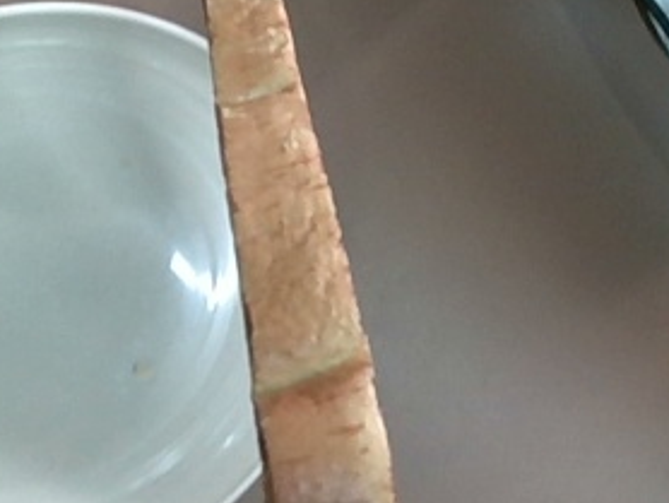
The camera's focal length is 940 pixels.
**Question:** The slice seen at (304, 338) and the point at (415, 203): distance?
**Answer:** 269 millimeters

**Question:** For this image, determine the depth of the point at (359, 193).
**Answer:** 381 millimeters

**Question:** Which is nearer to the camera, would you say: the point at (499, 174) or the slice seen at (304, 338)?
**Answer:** the slice seen at (304, 338)

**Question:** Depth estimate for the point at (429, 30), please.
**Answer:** 378 millimeters

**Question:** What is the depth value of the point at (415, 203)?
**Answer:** 398 millimeters

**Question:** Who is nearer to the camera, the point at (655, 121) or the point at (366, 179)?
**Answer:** the point at (366, 179)

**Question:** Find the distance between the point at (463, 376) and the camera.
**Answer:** 445 millimeters

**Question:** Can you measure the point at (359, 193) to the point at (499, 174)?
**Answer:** 76 millimeters

